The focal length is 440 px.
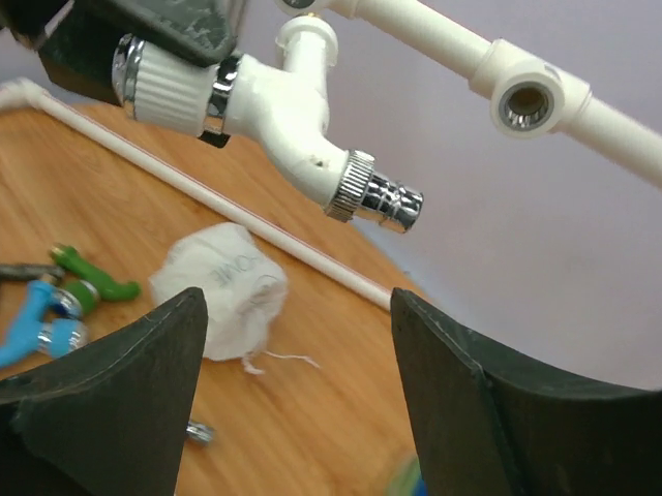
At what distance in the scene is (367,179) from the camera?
135mm

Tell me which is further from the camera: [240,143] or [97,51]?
[240,143]

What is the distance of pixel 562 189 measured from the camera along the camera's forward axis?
0.59 meters

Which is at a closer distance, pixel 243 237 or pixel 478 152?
pixel 243 237

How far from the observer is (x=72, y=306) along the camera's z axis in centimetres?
43.1

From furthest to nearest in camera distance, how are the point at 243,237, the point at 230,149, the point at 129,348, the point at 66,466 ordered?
the point at 230,149 → the point at 243,237 → the point at 129,348 → the point at 66,466

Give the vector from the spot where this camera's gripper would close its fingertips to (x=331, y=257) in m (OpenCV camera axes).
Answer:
(0.015, -0.002, 0.550)

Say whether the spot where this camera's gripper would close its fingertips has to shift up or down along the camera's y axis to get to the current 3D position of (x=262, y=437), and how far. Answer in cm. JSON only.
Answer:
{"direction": "down", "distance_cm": 17.7}

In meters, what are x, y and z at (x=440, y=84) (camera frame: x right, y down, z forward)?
(0.157, -0.238, 0.650)

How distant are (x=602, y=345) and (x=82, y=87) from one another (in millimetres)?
672

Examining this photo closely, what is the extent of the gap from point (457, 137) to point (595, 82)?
178 mm

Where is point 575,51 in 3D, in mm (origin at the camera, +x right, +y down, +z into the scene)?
(290, -234, 540)

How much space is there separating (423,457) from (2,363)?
0.42 metres

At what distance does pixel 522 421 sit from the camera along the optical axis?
0.212ft

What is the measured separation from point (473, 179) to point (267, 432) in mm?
449

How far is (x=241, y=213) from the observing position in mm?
652

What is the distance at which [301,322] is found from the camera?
57.9cm

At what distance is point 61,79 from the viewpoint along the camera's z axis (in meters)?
0.16

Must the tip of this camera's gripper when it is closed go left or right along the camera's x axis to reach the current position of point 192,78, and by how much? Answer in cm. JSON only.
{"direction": "left", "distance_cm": 2.8}

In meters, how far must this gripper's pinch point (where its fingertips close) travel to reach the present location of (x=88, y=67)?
0.11

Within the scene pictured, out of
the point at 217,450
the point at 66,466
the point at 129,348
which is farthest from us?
the point at 217,450

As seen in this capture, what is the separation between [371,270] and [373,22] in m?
0.47

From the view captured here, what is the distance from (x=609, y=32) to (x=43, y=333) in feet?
2.23

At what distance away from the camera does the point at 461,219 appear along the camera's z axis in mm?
688

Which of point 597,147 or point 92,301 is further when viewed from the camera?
point 92,301

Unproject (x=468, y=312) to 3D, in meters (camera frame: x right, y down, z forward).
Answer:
(0.216, 0.103, 0.719)

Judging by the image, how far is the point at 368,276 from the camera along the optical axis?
702mm
